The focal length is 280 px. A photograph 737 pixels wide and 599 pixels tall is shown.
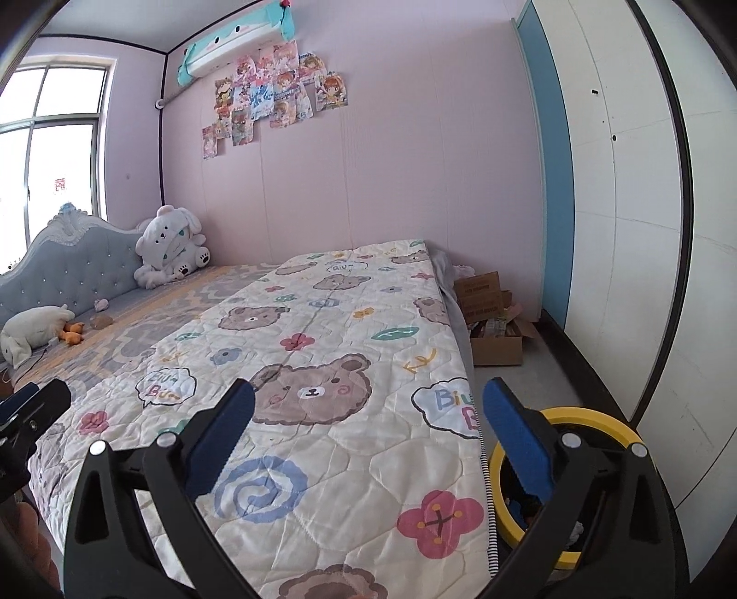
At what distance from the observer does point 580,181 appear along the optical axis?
3.067ft

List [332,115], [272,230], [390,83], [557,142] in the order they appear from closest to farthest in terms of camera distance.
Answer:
[557,142], [390,83], [332,115], [272,230]

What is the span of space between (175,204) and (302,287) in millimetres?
1874

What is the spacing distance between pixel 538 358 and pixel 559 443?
1.643 metres

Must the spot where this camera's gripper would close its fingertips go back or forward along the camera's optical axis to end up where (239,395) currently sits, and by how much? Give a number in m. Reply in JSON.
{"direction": "back", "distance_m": 0.030}

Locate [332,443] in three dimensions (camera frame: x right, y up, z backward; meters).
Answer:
(-0.051, -0.192, -0.340)

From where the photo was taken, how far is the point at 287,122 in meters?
1.578

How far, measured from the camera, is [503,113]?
50.44 inches

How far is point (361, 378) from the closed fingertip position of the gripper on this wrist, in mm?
366

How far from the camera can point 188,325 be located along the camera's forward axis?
2.690 ft

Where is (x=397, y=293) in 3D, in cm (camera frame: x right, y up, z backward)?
(8.9, 1.7, -91.3)

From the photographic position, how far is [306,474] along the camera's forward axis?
0.286 metres

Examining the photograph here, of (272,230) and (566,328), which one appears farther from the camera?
(272,230)

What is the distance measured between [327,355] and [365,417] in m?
0.217

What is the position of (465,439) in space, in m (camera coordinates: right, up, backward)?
(0.125, -0.186, -0.326)

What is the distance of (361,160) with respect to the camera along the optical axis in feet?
5.205

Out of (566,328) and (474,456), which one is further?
(566,328)

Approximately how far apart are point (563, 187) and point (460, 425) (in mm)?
1382

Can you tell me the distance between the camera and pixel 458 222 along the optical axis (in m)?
1.591

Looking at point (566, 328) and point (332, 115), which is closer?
point (566, 328)

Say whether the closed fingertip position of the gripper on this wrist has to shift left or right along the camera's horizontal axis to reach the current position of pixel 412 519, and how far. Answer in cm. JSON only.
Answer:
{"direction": "right", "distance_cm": 4.2}

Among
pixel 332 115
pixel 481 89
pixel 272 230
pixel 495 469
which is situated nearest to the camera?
pixel 495 469

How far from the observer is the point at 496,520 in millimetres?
220

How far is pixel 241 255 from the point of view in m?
2.000

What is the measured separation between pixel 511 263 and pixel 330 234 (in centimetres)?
117.2

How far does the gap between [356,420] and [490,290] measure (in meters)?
1.266

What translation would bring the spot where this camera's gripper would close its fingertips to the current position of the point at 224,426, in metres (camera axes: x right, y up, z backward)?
(-0.053, -0.009, 0.046)
